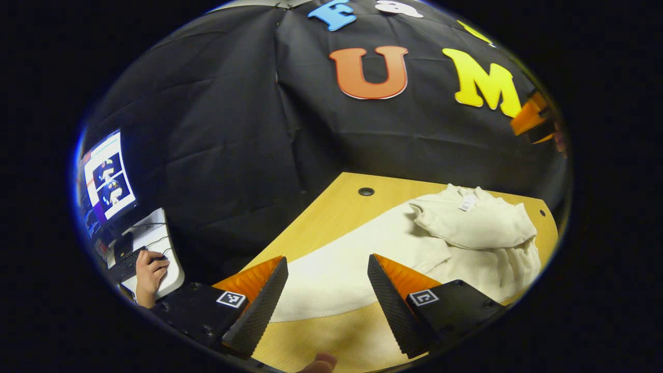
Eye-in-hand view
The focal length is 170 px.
real distance the spot at pixel (204, 269) to the spot at pixel (308, 224): 84.7 centimeters.
real distance the spot at pixel (362, 218) to the spot at pixel (196, 181): 70.9 centimeters.
real distance the spot at pixel (292, 282) to the spot at pixel (304, 270): 3.7 centimeters.
sensor-to-spot at pixel (362, 218) distance: 42.1 centimeters.
the spot at pixel (304, 270) depth value: 27.8 centimeters.
the spot at pixel (196, 181) distance from viewpoint: 56.5 centimeters.
farther from camera (the spot at pixel (292, 282) vs the spot at pixel (308, 224)): The spot at pixel (308, 224).
